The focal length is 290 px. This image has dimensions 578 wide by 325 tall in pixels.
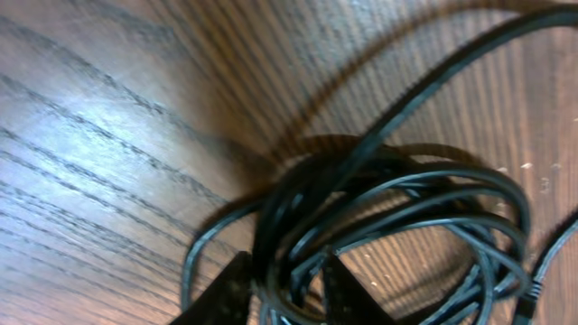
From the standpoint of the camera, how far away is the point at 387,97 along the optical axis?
0.292 ft

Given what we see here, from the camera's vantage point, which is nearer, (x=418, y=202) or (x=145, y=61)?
(x=145, y=61)

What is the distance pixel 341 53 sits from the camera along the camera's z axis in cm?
8.0

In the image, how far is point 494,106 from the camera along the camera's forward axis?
0.321 ft

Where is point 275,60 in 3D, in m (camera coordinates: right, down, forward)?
(-0.004, -0.027, 0.078)

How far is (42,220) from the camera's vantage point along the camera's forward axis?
0.09 m

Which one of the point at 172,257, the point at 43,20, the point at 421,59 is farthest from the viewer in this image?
the point at 172,257

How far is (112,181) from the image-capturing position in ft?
0.29

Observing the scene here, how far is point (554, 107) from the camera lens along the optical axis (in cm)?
10.3

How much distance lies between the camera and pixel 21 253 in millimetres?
95

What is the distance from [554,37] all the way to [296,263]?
10.8cm

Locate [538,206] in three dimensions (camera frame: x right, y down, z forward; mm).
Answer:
(111, 19, 130)

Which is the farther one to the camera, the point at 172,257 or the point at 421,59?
the point at 172,257

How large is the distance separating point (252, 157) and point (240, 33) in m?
0.04

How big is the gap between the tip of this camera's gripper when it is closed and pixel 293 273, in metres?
0.01

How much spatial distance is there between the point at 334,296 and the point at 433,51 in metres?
0.07

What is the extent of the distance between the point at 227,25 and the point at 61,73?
42 millimetres

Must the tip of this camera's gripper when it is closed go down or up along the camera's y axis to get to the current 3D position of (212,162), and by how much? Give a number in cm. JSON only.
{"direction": "up", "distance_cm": 3.4}

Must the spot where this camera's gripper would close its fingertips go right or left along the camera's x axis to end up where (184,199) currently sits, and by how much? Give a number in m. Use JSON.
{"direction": "left", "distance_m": 0.033}

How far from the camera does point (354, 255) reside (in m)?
0.12

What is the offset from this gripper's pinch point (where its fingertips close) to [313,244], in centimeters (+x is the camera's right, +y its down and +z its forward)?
(0.9, -0.5, 0.8)

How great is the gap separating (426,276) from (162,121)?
13.6cm

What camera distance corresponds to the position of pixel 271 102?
0.08m

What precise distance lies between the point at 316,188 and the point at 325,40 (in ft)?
0.14

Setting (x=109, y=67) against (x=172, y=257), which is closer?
(x=109, y=67)

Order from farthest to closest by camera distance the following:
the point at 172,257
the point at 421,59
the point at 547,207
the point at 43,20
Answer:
the point at 547,207
the point at 172,257
the point at 421,59
the point at 43,20

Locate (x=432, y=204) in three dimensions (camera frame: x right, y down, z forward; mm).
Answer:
(48, 14, 98)
